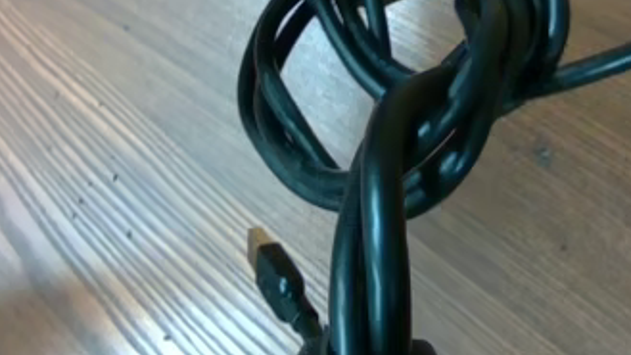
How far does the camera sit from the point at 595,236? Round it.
Close to 28 cm.

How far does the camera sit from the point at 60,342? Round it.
Close to 43 cm.

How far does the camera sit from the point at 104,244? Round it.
Close to 42 cm.

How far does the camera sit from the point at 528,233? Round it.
Close to 29 cm.

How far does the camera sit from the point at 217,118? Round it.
Close to 39 cm.

